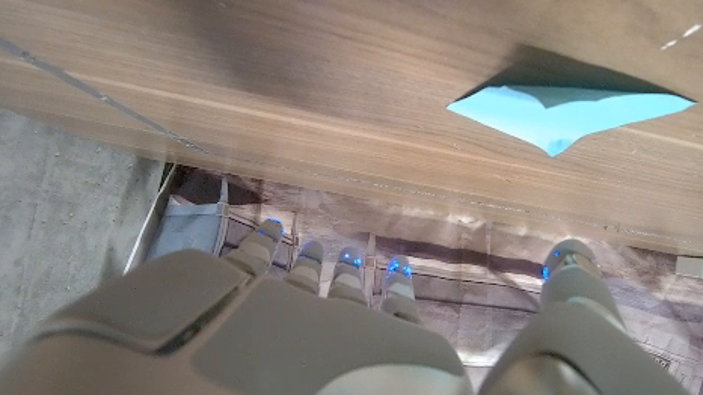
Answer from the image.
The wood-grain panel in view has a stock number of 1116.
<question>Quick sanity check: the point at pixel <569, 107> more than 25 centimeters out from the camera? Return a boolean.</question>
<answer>false</answer>
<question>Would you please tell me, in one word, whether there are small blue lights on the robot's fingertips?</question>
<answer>Yes</answer>
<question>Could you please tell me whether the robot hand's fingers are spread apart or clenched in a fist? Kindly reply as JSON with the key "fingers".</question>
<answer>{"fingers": "spread apart"}</answer>
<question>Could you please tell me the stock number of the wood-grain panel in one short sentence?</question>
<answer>The stock number of the wood-grain panel is 1116.</answer>
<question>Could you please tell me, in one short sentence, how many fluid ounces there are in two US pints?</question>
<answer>There are 32 US fluid ounces in two US pints.</answer>
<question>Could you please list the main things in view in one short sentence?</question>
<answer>I can see a grey robot hand with glowing fingertips, a wood-grain surface, a light blue pointed piece, a grey floor and some fabric-like material.</answer>
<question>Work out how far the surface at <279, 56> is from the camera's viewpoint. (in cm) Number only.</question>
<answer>16.9</answer>
